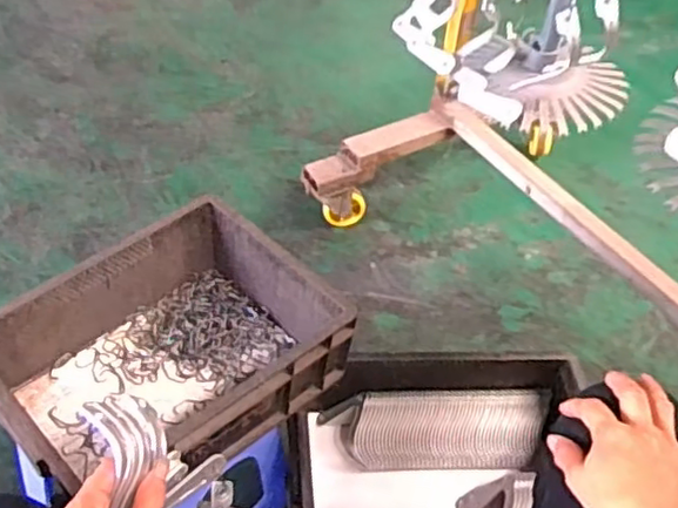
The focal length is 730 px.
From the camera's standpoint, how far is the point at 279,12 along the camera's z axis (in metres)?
1.95

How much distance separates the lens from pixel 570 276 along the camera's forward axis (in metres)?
1.36

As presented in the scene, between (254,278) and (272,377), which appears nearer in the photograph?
(272,377)

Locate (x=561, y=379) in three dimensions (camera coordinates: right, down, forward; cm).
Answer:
(26.2, 15.4, 91.6)

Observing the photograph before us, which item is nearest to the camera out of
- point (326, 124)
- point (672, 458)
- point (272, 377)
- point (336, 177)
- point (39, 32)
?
point (672, 458)

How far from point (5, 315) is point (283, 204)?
802 millimetres

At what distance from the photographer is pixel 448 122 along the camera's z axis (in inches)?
53.60

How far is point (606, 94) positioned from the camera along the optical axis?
93.3 centimetres

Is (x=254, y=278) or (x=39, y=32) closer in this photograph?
(x=254, y=278)

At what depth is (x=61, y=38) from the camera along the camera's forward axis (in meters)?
1.78

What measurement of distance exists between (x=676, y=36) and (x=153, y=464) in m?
1.85

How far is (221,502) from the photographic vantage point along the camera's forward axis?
556 mm

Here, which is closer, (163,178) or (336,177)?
(336,177)

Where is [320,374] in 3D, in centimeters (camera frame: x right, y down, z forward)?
(-2.1, 12.9, 77.0)

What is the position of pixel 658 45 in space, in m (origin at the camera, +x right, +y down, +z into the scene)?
(0.749, -0.491, 1.960)

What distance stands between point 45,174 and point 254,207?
17.39 inches

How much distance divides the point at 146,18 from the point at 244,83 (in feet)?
1.29

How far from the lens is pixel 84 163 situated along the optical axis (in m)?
1.47

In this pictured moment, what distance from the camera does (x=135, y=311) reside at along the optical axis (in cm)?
84.8

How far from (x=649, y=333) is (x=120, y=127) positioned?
1.10m

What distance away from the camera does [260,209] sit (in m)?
1.45

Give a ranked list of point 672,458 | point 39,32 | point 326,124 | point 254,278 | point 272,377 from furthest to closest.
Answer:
point 39,32, point 326,124, point 254,278, point 272,377, point 672,458

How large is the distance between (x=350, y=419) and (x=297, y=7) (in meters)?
1.36
